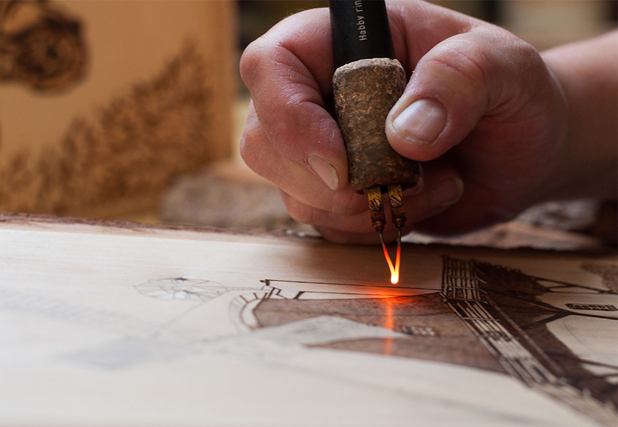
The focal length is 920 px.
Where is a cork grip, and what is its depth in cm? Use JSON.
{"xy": [369, 121], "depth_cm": 26.6}
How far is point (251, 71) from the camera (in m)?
0.294
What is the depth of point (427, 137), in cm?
26.4
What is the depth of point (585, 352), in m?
0.238
